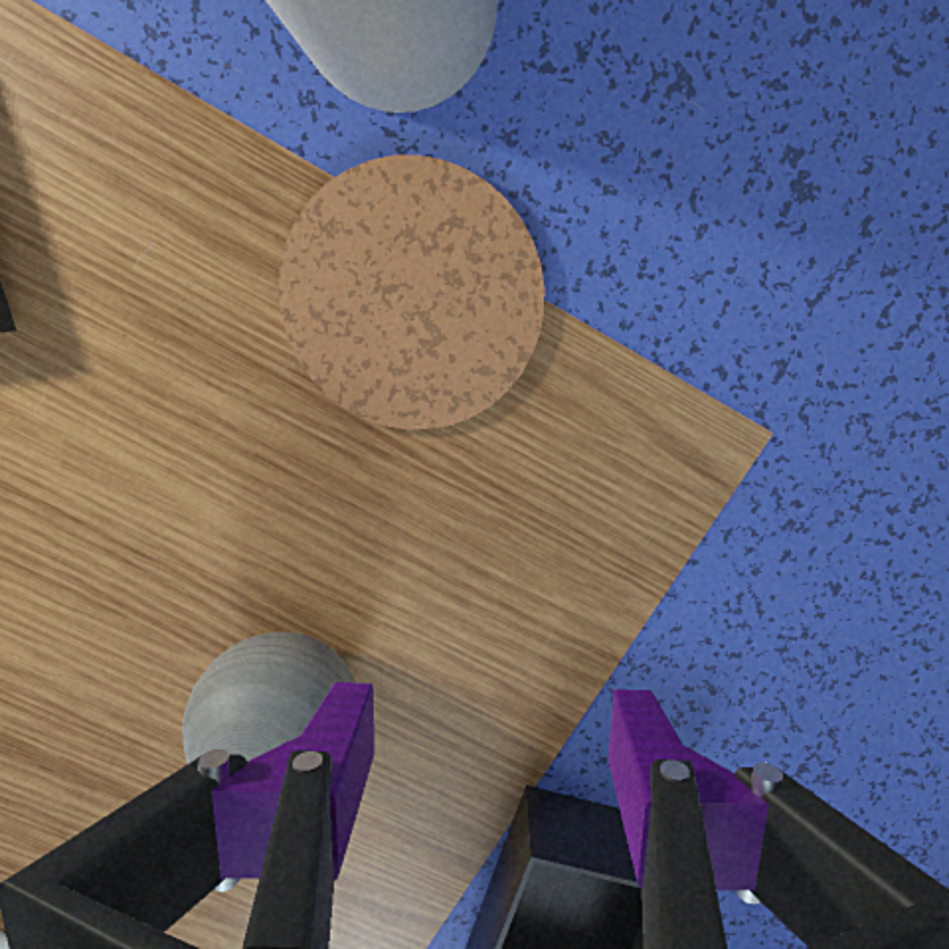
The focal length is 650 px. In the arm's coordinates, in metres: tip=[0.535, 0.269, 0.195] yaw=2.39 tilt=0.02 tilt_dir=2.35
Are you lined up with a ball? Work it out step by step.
Ball: pixel (259, 694)
Spot straight below the gripper: (493, 507)
Offset right in the image ≈ -0.082 m
Offset up in the image ≈ -0.055 m
Image right, in the arm's axes = (cos(yaw), sin(yaw)) = (cos(2.39), sin(2.39)) = (-0.731, 0.683)
Image up, in the arm's axes = (-sin(yaw), cos(yaw)) = (-0.683, -0.731)
Move = offset right * image right + offset up * image up = -0.082 * (-0.731, 0.683) + (-0.055) * (-0.683, -0.731) = (0.098, -0.016) m
New position = tip + move = (0.535, 0.269) + (0.098, -0.016) = (0.633, 0.253) m
Distance to move = sqrt(0.098^2 + (-0.016)^2) = 0.099 m
Lined up (within 0.02 m)? 0.099 >= 0.02, so no
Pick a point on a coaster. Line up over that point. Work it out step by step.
Coaster: pixel (412, 291)
Spot straight below the gripper: (493, 507)
Offset right in the image ≈ -0.033 m
Offset up in the image ≈ 0.085 m
Image right, in the arm's axes = (cos(yaw), sin(yaw)) = (cos(2.39), sin(2.39)) = (-0.731, 0.683)
Image up, in the arm's axes = (-sin(yaw), cos(yaw)) = (-0.683, -0.731)
Move = offset right * image right + offset up * image up = -0.033 * (-0.731, 0.683) + 0.085 * (-0.683, -0.731) = (-0.034, -0.085) m
New position = tip + move = (0.535, 0.269) + (-0.034, -0.085) = (0.501, 0.184) m
Distance to move = sqrt((-0.034)^2 + (-0.085)^2) = 0.092 m
Lined up before the move (within 0.02 m)? 0.092 >= 0.02, so no
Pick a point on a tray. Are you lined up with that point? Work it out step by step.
Tray: pixel (558, 894)
Spot straight below the gripper: (493, 507)
Offset right in the image ≈ 0.038 m
Offset up in the image ≈ -0.200 m
Image right, in the arm's axes = (cos(yaw), sin(yaw)) = (cos(2.39), sin(2.39)) = (-0.731, 0.683)
Image up, in the arm's axes = (-sin(yaw), cos(yaw)) = (-0.683, -0.731)
Move = offset right * image right + offset up * image up = 0.038 * (-0.731, 0.683) + (-0.200) * (-0.683, -0.731) = (0.109, 0.172) m
New position = tip + move = (0.535, 0.269) + (0.109, 0.172) = (0.644, 0.441) m
Distance to move = sqrt(0.109^2 + 0.172^2) = 0.204 m
Lined up (within 0.02 m)? 0.204 >= 0.02, so no
